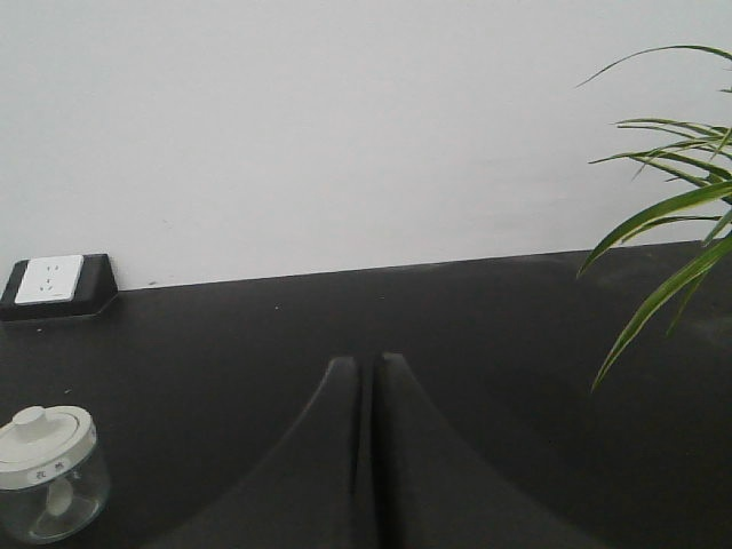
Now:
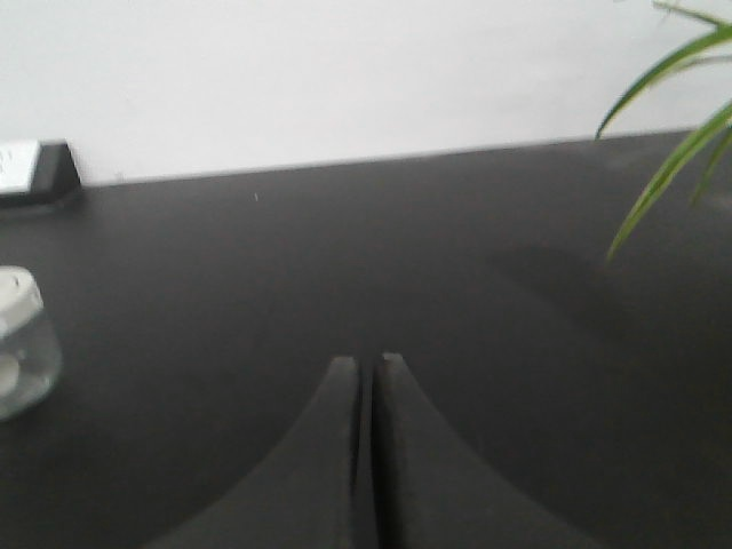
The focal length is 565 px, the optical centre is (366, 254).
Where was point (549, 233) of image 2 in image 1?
[541, 358]
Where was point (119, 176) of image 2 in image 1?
[152, 285]
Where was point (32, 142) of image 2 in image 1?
[77, 257]
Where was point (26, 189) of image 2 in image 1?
[70, 297]
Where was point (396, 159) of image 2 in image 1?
[404, 270]
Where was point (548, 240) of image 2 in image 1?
[540, 365]
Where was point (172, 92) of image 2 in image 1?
[204, 211]
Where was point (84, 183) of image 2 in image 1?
[120, 290]
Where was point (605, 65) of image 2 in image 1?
[594, 189]
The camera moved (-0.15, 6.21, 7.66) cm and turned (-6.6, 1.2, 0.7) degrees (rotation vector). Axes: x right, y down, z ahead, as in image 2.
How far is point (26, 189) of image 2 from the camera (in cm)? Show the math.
Same point in image 1: (70, 297)
Lens distortion: small
With the camera's turn undone = (70, 297) rotated by (6.6, -1.2, -0.7) degrees = (56, 236)
Disparity in y = 236 - 189 = 47 px
Pixels from centre = 236 - 254 = -18 px
Depth = (focal length × move down - pixels from centre × move ahead) / disparity = (565 × 6.21 - (-18) × 7.66) / 47 = (3508.65 - (-137.88)) / 47 = 3646.53 / 47 = 77.6 cm
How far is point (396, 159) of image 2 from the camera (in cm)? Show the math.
Same point in image 1: (404, 270)
Lens distortion: small
With the camera's turn undone = (404, 270) rotated by (6.6, -1.2, -0.7) degrees = (392, 204)
Disparity in y = 204 - 159 = 45 px
Pixels from centre = 204 - 254 = -50 px
Depth = (focal length × move down - pixels from centre × move ahead) / disparity = (565 × 6.21 - (-50) × 7.66) / 45 = (3508.65 - (-383)) / 45 = 3891.65 / 45 = 86.5 cm
